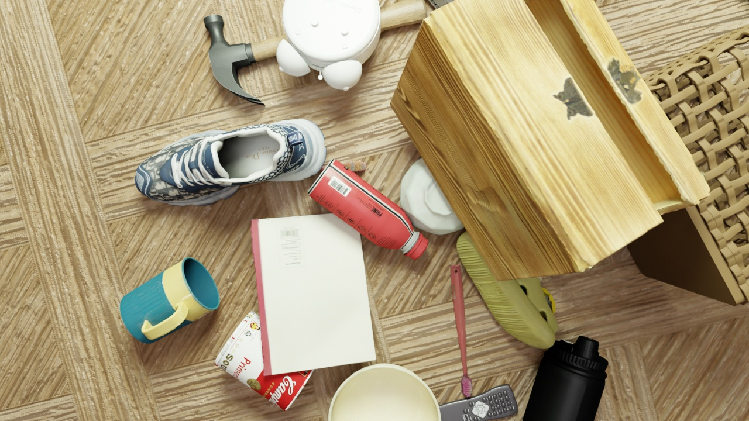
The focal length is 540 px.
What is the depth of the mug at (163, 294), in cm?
73.2
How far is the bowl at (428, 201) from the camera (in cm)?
73.9
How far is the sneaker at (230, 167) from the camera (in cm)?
70.6
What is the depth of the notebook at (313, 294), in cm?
73.0
